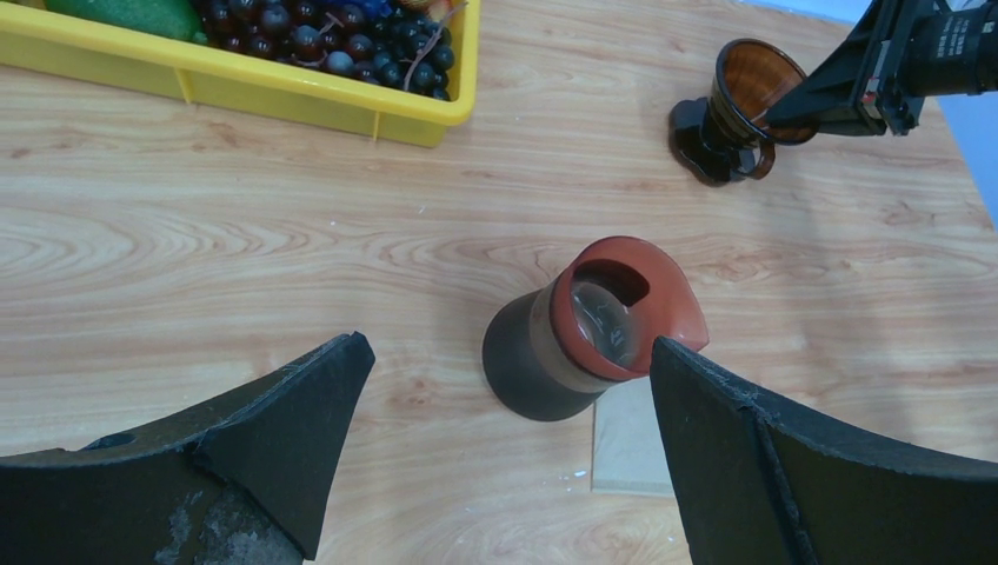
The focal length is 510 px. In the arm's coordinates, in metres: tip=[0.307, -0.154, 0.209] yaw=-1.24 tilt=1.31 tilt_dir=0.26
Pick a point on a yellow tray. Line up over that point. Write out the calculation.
Yellow tray: at (57, 44)
Going straight down, the gripper lands at: (415, 433)
Error right in the picture ≈ -0.237 m
Error up in the picture ≈ 0.207 m
Picture right, in the arm's axes = (cos(yaw), sin(yaw)) = (cos(-1.24), sin(-1.24)) = (0.325, -0.946)
Picture up, in the arm's axes = (-sin(yaw), cos(yaw)) = (0.946, 0.325)
Move = error right × picture right + error up × picture up = -0.237 × (0.325, -0.946) + 0.207 × (0.946, 0.325) = (0.119, 0.291) m
Goal = tip + move = (0.307, -0.154) + (0.119, 0.291) = (0.426, 0.137) m
Distance to move = √(0.119² + 0.291²) = 0.314 m
Lined up before the move (within 0.02 m)? 0.314 ≥ 0.02, so no
